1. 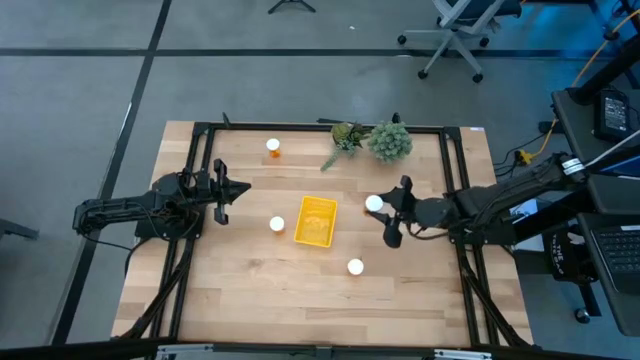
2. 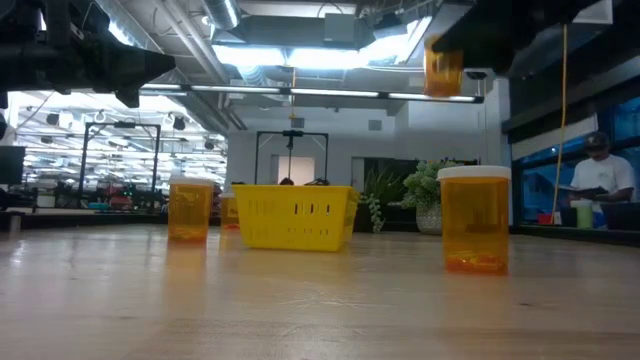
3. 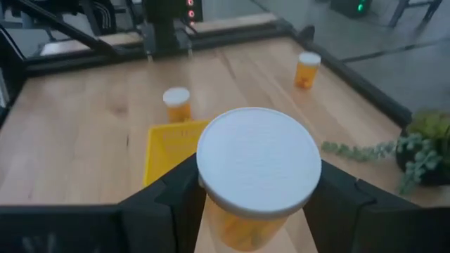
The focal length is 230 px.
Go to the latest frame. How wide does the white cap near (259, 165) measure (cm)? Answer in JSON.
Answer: {"estimate_cm": 4.5}
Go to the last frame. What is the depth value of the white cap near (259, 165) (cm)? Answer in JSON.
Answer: {"estimate_cm": 8.1}
